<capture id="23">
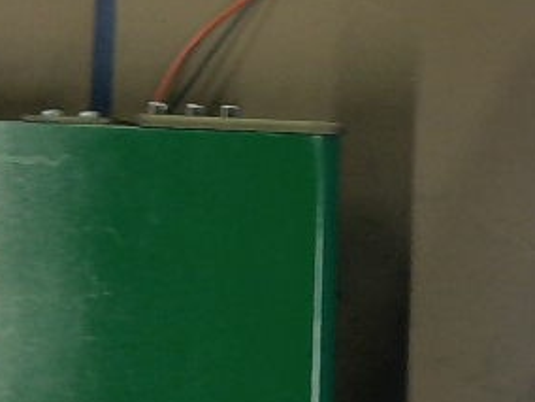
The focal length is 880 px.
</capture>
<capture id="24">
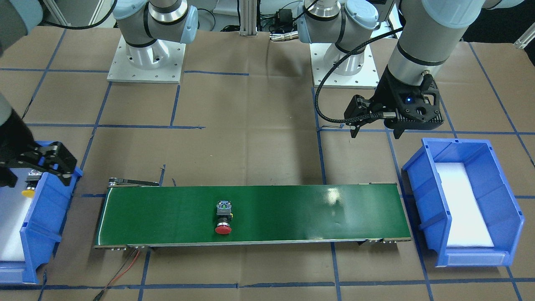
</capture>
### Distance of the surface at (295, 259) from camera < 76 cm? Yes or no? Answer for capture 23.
yes

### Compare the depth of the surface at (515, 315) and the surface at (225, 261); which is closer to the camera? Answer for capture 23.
surface at (225, 261)

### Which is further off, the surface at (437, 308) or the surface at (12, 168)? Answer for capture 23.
surface at (437, 308)

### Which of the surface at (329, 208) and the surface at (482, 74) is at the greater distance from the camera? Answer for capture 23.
surface at (482, 74)

